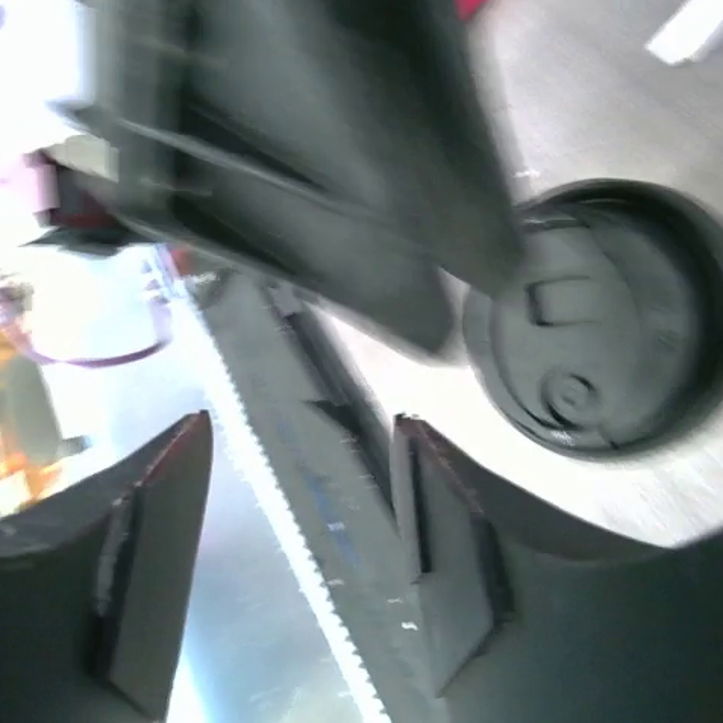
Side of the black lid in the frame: right.
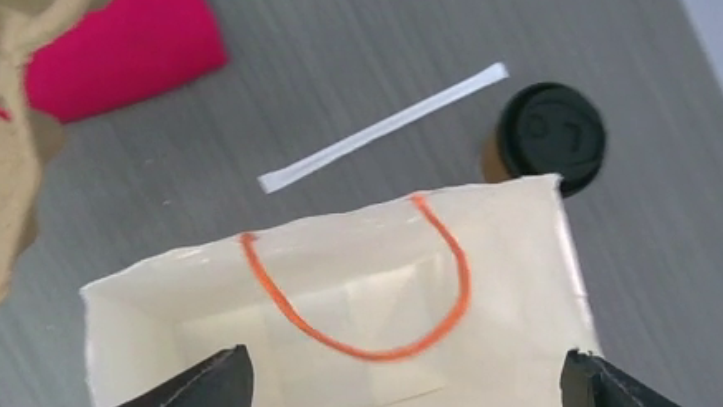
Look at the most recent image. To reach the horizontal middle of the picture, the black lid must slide left.
